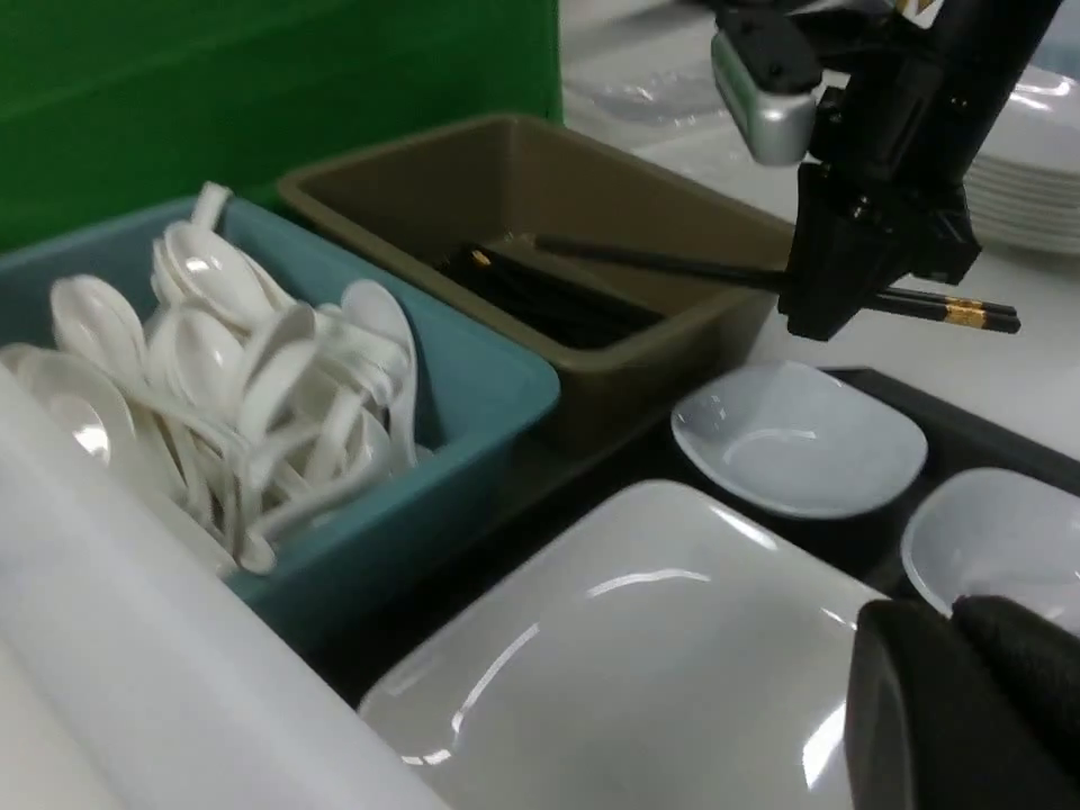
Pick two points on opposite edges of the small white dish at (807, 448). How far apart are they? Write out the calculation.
Real size ≈ 13.0 cm
Edges: (695, 393), (900, 492)
Apparent size = sqrt((900 - 695)^2 + (492 - 393)^2) = 228 px
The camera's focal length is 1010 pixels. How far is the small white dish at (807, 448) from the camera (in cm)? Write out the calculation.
Depth = focal length * real size / apparent size = 1010 * 13.0 / 228 = 57.6 cm
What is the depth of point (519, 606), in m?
0.480
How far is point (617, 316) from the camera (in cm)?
70.3
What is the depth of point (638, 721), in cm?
44.5
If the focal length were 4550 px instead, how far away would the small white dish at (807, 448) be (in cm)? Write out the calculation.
Depth = focal length * real size / apparent size = 4550 * 13.0 / 228 = 259.4 cm
